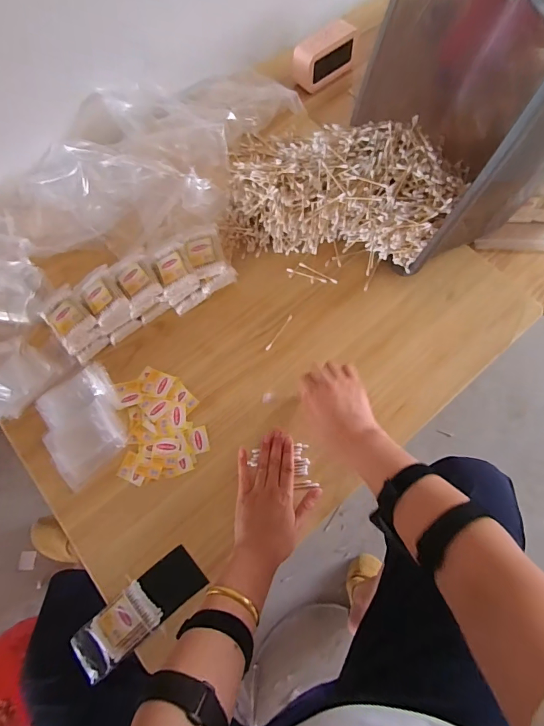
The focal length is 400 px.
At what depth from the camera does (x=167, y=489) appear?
58.2 cm

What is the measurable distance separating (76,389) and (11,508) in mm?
716

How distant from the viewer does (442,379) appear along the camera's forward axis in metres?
0.598

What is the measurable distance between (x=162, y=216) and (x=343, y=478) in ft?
1.767

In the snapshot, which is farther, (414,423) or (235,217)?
(235,217)

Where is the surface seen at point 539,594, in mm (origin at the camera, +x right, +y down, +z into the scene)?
(183, 159, 275)

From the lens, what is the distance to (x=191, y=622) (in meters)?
0.418

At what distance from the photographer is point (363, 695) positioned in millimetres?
489

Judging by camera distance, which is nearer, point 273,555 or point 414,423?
point 273,555

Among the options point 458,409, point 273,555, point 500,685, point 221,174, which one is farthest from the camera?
point 458,409

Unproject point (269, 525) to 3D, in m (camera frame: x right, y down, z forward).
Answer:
(-0.003, 0.207, 0.511)

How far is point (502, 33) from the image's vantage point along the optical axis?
22.55 inches

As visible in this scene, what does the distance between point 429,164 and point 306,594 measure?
37.45 inches

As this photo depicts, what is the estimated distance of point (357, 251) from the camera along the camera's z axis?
68.8 cm

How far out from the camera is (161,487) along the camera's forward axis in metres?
0.582

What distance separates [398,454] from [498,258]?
44.2 cm

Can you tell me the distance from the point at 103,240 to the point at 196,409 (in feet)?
1.155

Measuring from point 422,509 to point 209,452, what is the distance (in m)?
0.314

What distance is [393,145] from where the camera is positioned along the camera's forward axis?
0.629m

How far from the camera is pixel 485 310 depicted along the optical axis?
0.649m

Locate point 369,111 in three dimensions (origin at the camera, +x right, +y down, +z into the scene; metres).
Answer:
(0.151, -0.389, 0.620)

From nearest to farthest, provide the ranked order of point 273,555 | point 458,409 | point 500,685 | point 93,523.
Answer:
1. point 500,685
2. point 273,555
3. point 93,523
4. point 458,409

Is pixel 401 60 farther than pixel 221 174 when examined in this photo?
No
